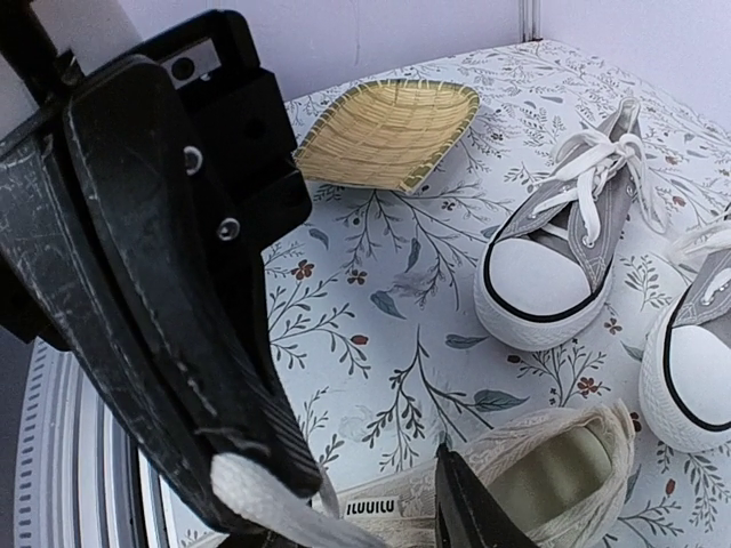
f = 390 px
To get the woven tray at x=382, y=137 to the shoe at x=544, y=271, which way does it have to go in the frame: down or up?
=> down
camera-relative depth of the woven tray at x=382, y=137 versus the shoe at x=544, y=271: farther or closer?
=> farther
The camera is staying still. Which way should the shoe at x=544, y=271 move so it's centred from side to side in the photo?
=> left
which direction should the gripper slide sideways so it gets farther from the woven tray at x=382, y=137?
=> left
